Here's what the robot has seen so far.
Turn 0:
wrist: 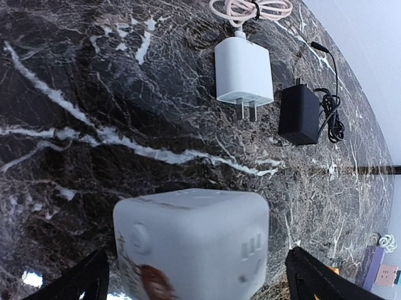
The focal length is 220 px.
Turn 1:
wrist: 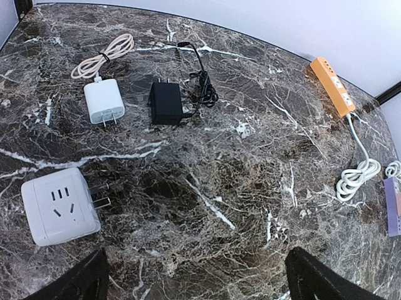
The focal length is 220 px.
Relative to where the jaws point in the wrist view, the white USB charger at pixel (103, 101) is 1.9 inches up.
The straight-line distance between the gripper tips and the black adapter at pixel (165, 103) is 7.7 inches.
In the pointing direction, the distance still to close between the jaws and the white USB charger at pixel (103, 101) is 6.4 inches.
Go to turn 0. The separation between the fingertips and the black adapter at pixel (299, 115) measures 5.7 inches.
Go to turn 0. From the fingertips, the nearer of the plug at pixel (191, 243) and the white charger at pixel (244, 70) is the plug.
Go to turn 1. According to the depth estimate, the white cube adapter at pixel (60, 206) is 5.7 inches from the camera.
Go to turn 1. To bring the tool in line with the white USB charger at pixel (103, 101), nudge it left.
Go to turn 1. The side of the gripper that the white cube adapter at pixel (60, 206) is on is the left.
